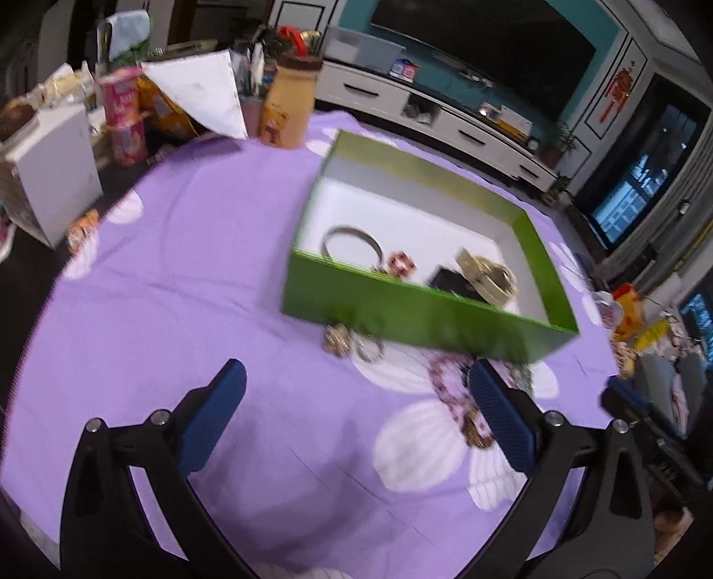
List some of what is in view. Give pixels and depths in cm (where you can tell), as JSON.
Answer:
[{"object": "black watch", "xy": [447, 280], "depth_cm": 25.9}, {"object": "green box", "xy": [427, 311], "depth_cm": 18.5}, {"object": "silver bangle", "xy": [351, 242]}, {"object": "purple flowered cloth", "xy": [187, 276], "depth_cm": 19.4}, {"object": "small red bead bracelet", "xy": [401, 263]}, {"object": "brown bead string", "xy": [459, 401]}]

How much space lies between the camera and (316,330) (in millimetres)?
208

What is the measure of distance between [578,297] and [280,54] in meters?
0.642

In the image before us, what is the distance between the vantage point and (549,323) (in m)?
0.246

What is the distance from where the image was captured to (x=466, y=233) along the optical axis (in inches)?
14.28

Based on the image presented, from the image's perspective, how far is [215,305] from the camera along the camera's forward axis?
191 millimetres

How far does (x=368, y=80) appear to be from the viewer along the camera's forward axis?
4.560 feet

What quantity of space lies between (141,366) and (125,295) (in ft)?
0.213

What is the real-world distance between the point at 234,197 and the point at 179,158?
0.391 ft

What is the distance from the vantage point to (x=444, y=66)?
58.06 inches

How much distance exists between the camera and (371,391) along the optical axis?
0.632 feet

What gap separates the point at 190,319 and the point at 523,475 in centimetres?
32.3

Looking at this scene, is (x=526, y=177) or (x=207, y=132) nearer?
(x=207, y=132)

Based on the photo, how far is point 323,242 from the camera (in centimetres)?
25.8

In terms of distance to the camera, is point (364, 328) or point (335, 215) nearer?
point (364, 328)

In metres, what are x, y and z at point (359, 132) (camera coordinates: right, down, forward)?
(0.006, -0.285, 0.467)

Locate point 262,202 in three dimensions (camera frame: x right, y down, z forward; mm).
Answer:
(-100, -85, 272)

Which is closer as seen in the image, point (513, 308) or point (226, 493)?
point (226, 493)
